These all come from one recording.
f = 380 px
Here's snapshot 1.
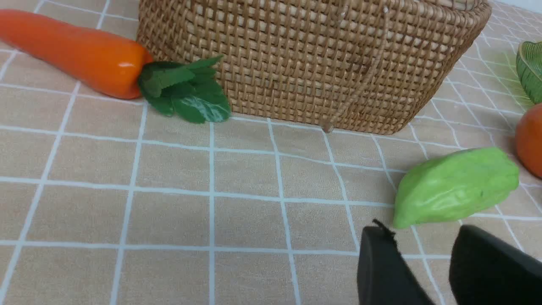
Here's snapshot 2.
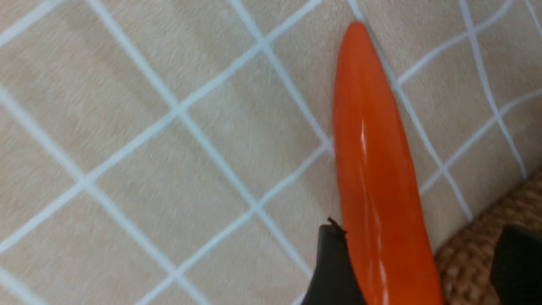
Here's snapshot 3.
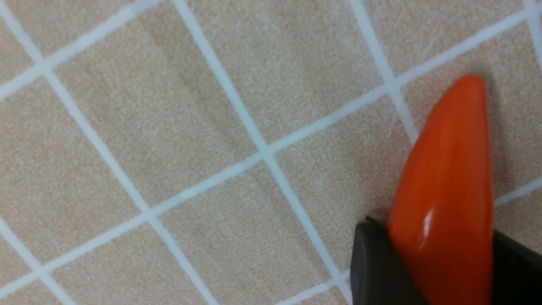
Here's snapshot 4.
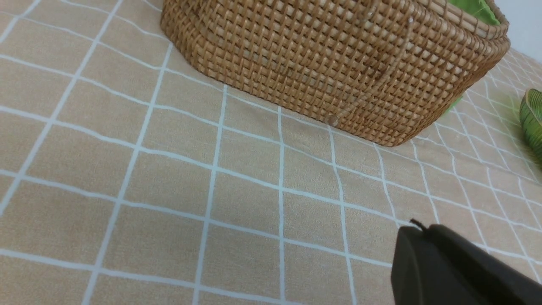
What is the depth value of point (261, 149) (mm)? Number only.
280
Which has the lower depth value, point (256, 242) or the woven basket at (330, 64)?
point (256, 242)
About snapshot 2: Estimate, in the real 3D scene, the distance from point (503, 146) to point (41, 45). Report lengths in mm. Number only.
210
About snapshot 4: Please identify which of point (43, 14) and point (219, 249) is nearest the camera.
point (219, 249)
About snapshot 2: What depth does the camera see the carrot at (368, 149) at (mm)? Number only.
148
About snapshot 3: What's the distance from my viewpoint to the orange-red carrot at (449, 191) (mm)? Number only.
93
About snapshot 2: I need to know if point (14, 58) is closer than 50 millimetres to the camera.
no
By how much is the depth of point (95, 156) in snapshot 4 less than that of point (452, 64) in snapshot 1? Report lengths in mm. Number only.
91
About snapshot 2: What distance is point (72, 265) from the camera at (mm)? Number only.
138
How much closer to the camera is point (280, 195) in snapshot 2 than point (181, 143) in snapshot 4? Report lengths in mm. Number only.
90
